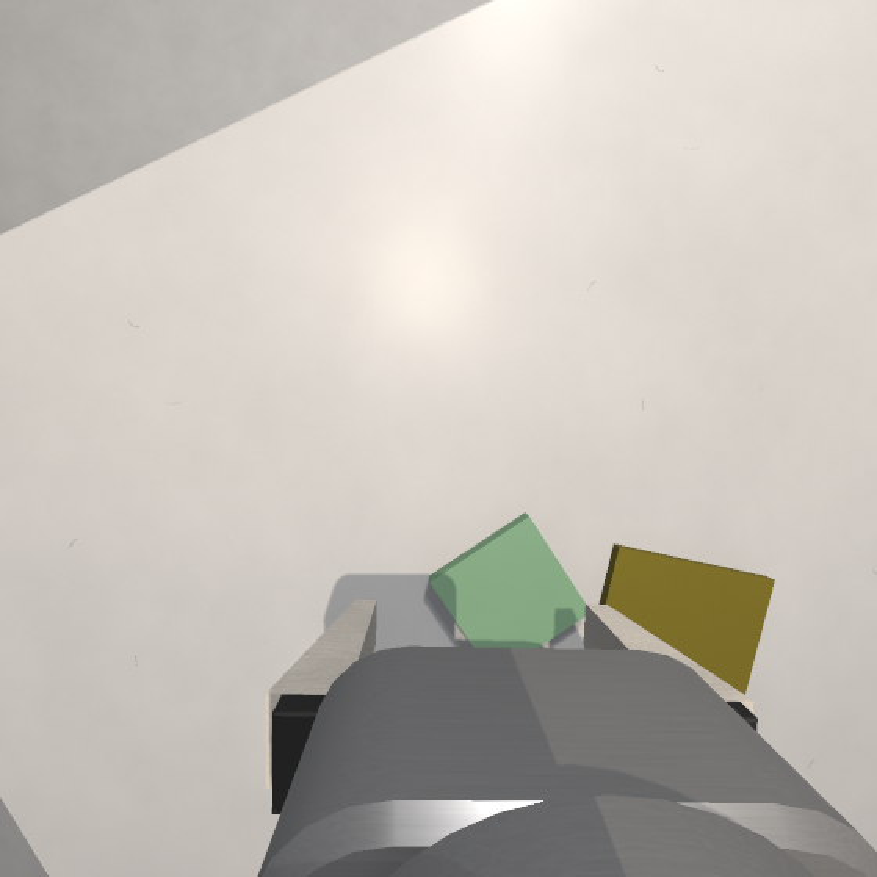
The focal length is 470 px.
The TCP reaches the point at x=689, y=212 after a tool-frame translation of 8.7 centimeters right, 14.3 centimeters up and 4.7 centimeters forward.
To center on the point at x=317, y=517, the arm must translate left.
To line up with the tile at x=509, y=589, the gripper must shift right.
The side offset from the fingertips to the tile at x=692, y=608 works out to 9.0 centimeters right.
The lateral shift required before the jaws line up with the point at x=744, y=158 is 10.8 centimeters right.
